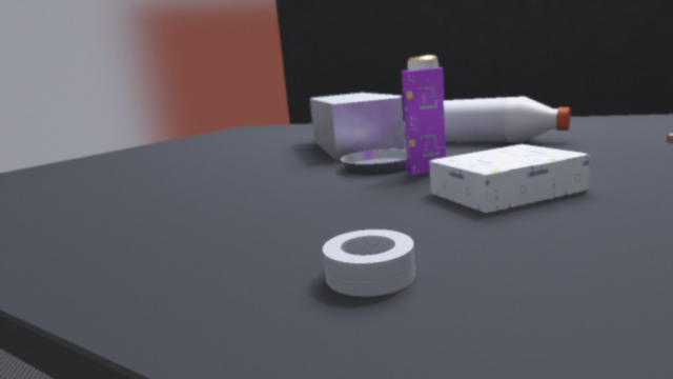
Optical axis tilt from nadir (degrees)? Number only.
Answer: 76
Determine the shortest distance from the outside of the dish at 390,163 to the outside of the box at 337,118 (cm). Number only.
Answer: 3.3
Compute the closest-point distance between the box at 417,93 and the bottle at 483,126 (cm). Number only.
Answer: 15.6
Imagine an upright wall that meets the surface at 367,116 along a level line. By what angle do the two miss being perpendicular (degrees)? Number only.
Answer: 90
